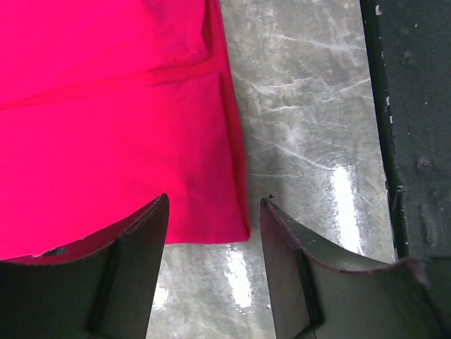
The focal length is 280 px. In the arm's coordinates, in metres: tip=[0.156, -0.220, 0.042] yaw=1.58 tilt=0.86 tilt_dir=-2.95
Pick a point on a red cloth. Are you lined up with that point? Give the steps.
Red cloth: at (120, 116)
Where the gripper would land if it went straight down: (224, 197)
Gap right in the picture ≈ -0.074 m
Gap up in the picture ≈ 0.053 m
Picture right, in the arm's axes = (cos(yaw), sin(yaw)) = (cos(1.58), sin(1.58)) = (-0.009, 1.000)
Picture up, in the arm's axes = (-sin(yaw), cos(yaw)) = (-1.000, -0.009)
Move = gap right × picture right + gap up × picture up = -0.074 × (-0.009, 1.000) + 0.053 × (-1.000, -0.009) = (-0.052, -0.074) m
Goal = tip + move = (0.156, -0.220) + (-0.052, -0.074) = (0.104, -0.294) m
Length of the move = √((-0.052)² + (-0.074)²) = 0.090 m
Lined up (within 0.02 m)? 0.090 ≥ 0.02, so no
